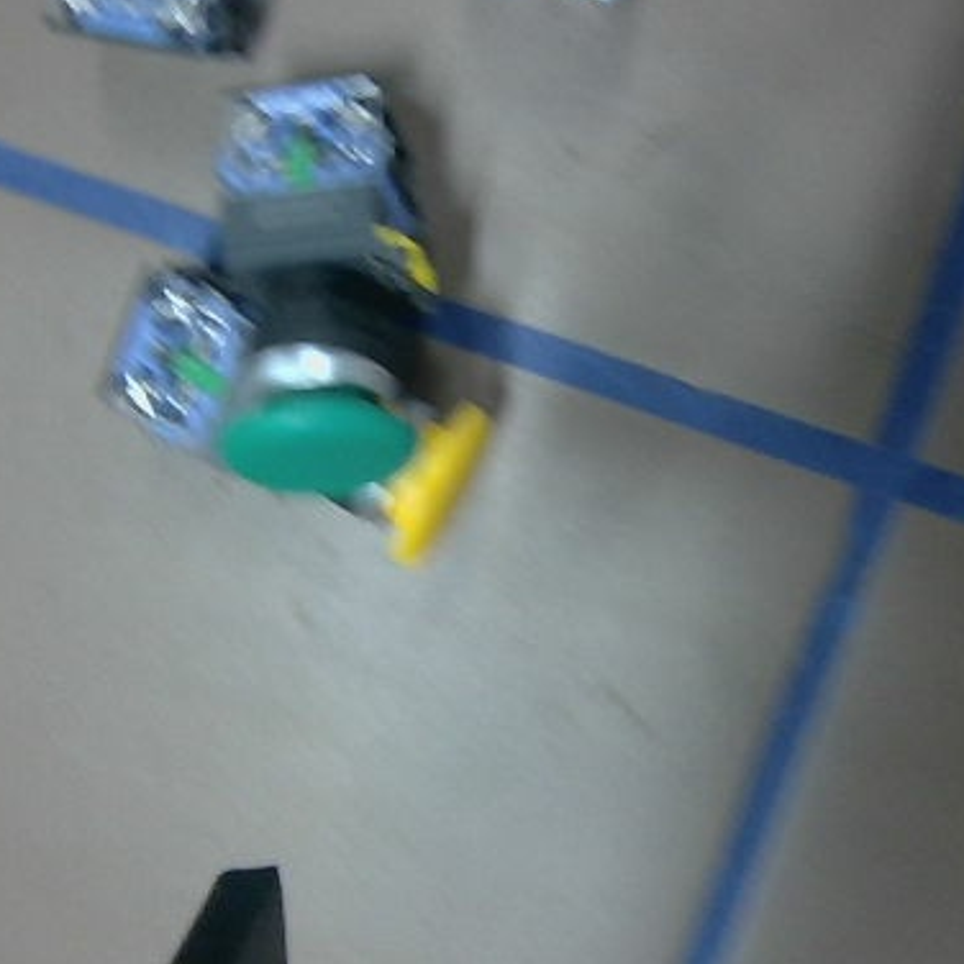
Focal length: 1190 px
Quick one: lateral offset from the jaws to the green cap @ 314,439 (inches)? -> left 2.5 inches
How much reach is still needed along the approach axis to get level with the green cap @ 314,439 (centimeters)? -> roughly 10.0 centimeters
